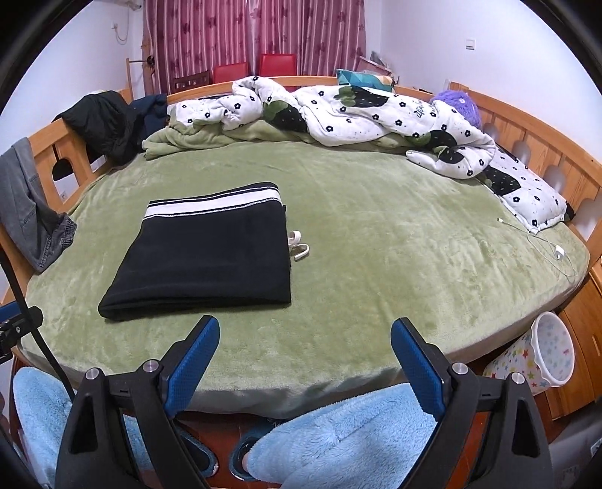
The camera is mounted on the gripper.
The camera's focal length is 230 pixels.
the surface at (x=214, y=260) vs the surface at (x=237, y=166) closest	surface at (x=214, y=260)
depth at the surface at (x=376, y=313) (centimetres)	31.8
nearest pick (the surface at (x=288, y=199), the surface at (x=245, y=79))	surface at (x=288, y=199)
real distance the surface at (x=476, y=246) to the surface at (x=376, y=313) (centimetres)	31.4
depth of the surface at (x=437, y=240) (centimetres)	42.7
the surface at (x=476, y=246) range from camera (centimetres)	41.6
